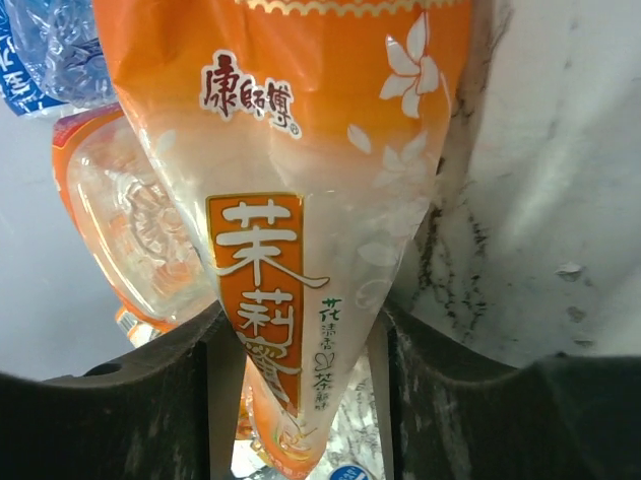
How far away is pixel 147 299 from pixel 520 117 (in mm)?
153

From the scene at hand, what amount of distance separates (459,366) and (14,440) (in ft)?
0.214

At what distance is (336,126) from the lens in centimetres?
7.2

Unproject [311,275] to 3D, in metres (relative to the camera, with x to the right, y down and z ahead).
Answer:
(-0.002, 0.008, 0.090)

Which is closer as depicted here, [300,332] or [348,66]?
[348,66]

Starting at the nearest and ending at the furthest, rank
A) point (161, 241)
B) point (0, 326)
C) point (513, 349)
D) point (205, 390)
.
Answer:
point (205, 390) → point (513, 349) → point (161, 241) → point (0, 326)

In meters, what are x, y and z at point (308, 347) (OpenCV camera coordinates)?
(-0.003, 0.028, 0.105)

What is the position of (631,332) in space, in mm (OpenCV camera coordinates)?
(67, 20, 84)

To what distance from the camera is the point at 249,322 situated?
0.100 metres

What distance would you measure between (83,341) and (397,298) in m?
0.700

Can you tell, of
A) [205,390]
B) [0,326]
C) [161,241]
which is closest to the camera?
[205,390]

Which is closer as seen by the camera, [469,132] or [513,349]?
[469,132]

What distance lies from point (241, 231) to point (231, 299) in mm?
21

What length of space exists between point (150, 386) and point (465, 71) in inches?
3.41

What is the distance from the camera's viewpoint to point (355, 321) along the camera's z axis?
10.4cm

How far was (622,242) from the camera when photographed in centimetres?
7.7

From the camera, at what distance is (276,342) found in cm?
10.4

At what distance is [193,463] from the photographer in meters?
0.082

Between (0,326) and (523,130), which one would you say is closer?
(523,130)

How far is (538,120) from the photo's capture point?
7.9 centimetres

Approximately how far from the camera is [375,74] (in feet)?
0.224

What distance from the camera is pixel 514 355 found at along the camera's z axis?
4.41 inches

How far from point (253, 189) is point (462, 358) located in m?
0.053
